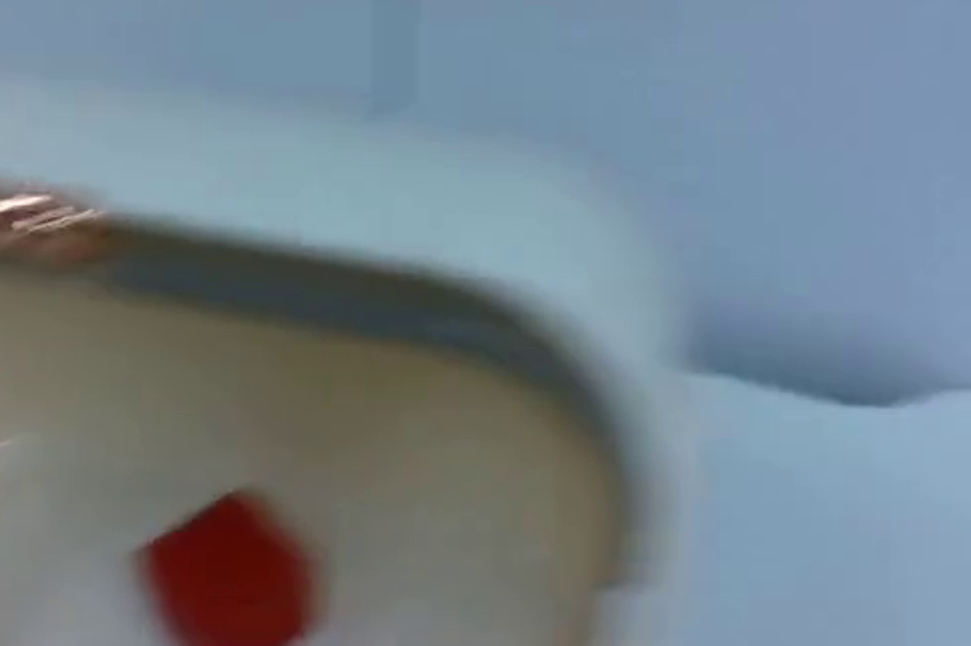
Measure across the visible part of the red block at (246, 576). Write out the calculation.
Actual size ≈ 6.1 cm
Endpoints: (164, 618), (301, 549)
Size in the image = √((301 - 164)² + (618 - 549)²) = 153 px
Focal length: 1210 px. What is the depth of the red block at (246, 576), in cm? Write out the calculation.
Depth = focal length · actual size / size in the image = 1210 · 6.1 / 153 = 48.2 cm
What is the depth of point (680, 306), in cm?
58.9
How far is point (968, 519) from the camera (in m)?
0.511
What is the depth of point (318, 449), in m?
0.513
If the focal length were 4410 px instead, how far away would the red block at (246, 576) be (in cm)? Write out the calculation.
Depth = focal length · actual size / size in the image = 4410 · 6.1 / 153 = 175.8 cm
